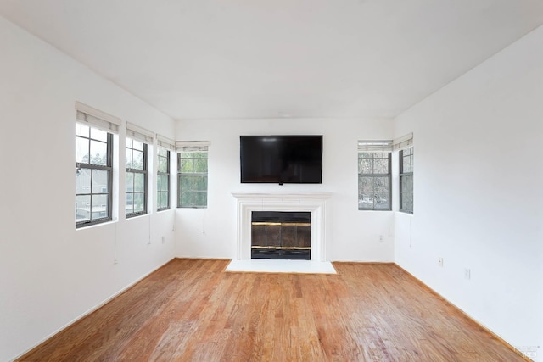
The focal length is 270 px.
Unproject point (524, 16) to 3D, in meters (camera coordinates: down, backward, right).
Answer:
(-1.18, -1.92, 1.82)

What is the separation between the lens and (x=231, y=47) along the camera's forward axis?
2.37 metres

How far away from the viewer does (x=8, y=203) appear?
2.04 meters

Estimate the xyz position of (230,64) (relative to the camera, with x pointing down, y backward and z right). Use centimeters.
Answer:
(-117, -270, -42)

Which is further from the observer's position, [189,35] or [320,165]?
[320,165]

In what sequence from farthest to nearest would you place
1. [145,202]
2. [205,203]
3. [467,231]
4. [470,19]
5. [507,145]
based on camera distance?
1. [205,203]
2. [145,202]
3. [467,231]
4. [507,145]
5. [470,19]

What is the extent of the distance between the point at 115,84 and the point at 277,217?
3.17m

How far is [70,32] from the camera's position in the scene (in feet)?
7.07

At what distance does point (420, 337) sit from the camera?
244cm

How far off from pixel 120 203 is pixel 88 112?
116 centimetres

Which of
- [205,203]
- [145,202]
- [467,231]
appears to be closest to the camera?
[467,231]

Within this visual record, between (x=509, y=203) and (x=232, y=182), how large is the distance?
3851 millimetres

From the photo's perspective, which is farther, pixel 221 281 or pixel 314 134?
pixel 314 134

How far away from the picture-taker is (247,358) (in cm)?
212

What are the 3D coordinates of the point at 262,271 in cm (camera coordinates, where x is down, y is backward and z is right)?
(144, -424, -14)

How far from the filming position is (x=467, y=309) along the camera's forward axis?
9.36ft

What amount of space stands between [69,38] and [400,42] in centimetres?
278

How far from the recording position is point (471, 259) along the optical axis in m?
2.79

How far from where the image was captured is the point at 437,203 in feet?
11.3

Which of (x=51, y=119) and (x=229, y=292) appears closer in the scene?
(x=51, y=119)

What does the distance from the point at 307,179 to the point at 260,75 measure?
2308 millimetres

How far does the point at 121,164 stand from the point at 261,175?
2.25 metres

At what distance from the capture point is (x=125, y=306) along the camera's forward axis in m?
3.01
